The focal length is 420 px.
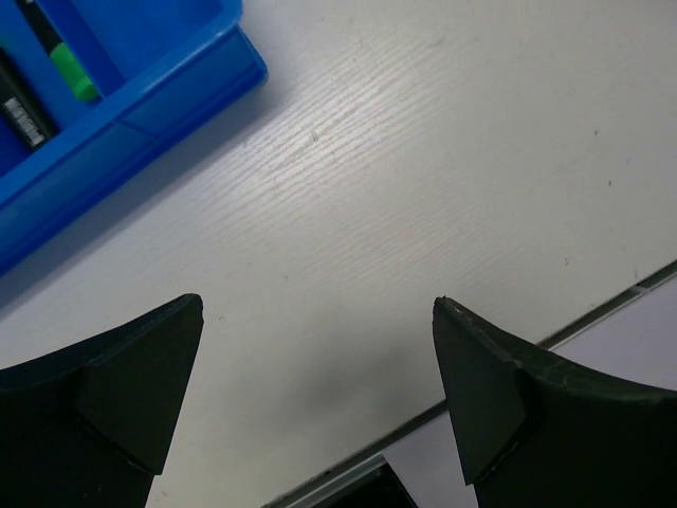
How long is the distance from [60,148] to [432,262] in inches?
8.94

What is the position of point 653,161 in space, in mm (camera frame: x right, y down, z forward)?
(214, -64, 272)

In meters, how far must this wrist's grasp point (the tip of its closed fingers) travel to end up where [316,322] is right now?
0.145

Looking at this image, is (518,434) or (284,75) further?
(284,75)

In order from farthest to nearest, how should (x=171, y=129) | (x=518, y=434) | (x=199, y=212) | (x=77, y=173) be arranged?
(x=199, y=212), (x=171, y=129), (x=77, y=173), (x=518, y=434)

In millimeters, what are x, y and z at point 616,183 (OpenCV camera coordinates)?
(191, -50, 274)

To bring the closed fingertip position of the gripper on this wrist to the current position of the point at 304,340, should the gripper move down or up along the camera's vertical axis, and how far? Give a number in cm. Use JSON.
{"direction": "down", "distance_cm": 4.1}

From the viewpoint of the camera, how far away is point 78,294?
0.299 m

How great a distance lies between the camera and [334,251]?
0.287 meters

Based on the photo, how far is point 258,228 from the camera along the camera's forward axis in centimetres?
28.8

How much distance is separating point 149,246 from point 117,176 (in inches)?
2.02

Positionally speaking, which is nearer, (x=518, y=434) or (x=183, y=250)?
(x=518, y=434)

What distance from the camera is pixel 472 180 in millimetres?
279

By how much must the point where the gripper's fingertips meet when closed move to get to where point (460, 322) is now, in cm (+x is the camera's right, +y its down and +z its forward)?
(4.2, 0.1, -3.2)

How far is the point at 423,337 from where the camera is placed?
0.288m

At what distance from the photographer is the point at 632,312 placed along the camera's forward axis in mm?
278

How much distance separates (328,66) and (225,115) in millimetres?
77

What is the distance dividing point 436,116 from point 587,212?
120mm

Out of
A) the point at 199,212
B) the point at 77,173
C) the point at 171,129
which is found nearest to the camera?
the point at 77,173

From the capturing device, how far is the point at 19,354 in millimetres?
304

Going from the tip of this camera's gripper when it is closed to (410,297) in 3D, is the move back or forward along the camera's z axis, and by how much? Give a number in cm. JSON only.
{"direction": "forward", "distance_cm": 13.7}

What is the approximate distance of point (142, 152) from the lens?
0.271 meters

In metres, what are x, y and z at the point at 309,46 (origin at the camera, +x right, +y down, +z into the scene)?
(-0.014, -0.143, 0.278)

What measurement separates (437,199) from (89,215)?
0.803ft

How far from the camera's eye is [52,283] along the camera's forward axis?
0.299 meters

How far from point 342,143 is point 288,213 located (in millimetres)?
60
